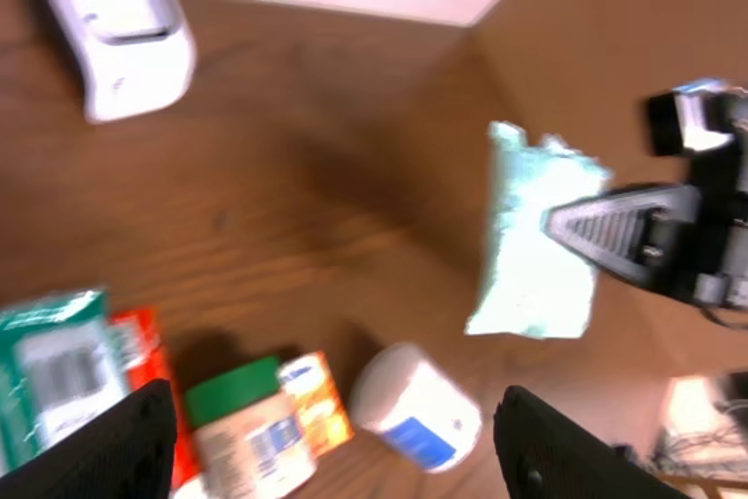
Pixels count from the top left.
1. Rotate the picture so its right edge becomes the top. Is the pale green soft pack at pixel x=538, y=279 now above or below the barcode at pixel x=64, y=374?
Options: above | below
above
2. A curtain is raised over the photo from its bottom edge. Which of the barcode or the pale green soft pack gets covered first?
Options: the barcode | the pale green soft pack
the barcode
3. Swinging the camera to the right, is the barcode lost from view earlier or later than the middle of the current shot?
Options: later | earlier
earlier
